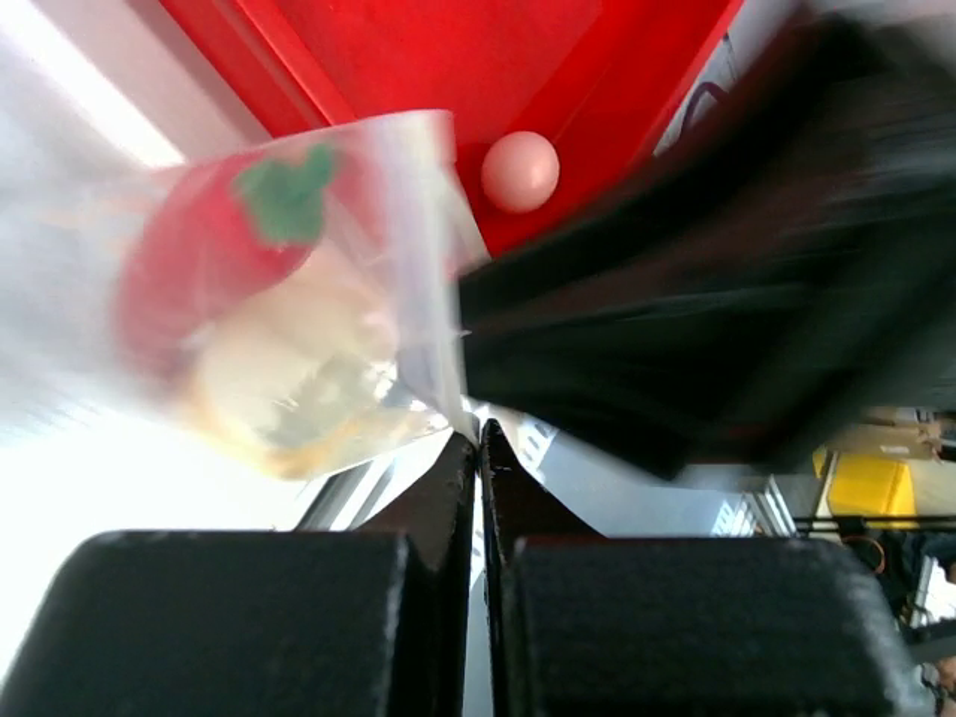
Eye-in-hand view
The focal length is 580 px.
1. How far off is the small pink ball at (520, 168) from whoever took this picture?
1: 217.2 cm
2: 34.5 cm
3: 117.6 cm
4: 63.7 cm
2
2. What's the small pink ball at (520, 168)'s width?
1: 7.2 cm
2: 4.7 cm
2
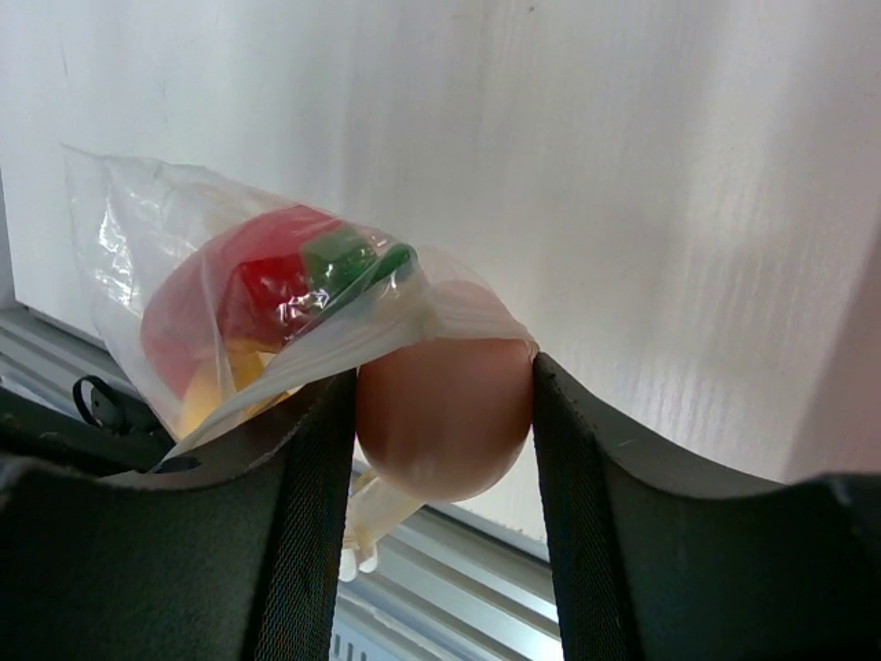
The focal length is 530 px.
3. How far off is the cream-brown egg at (443, 427) from whoever took this picture?
1: 12.9 cm
2: 26.6 cm
1
4. What's the cream-brown egg at (443, 427)'s width?
1: 4.4 cm
2: 20.0 cm
3: 9.4 cm
1
